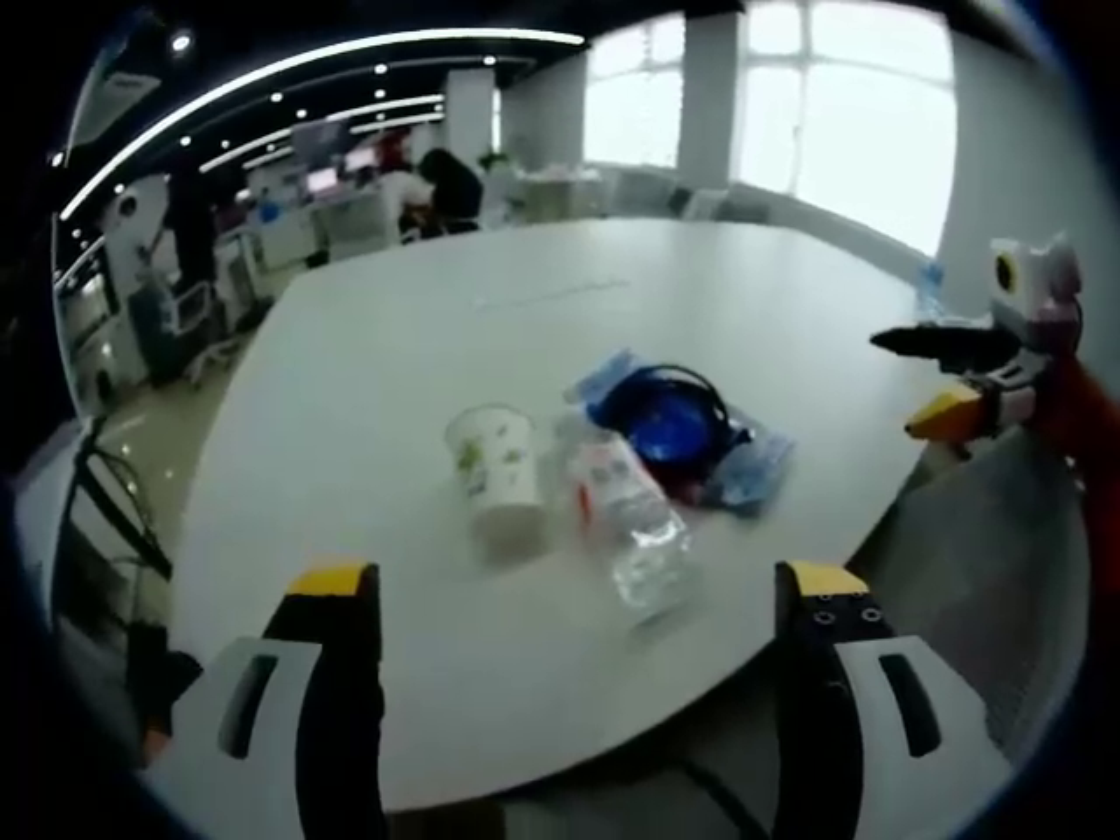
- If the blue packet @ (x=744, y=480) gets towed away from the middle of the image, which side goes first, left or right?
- right
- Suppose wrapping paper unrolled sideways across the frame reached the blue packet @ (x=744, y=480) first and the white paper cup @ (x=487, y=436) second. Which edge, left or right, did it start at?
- right
